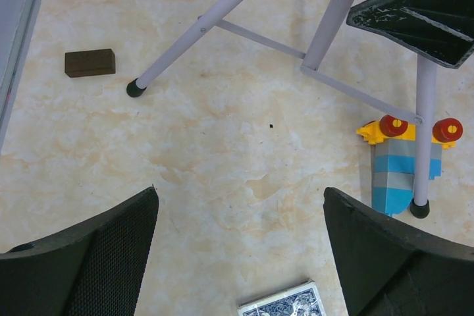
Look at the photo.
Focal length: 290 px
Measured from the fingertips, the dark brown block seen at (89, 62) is 12.8 inches away.
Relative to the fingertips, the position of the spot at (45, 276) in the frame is lower.
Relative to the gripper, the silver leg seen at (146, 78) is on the left.
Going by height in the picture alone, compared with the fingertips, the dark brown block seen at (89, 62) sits higher.
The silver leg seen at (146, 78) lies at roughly 13.6 inches from the camera.
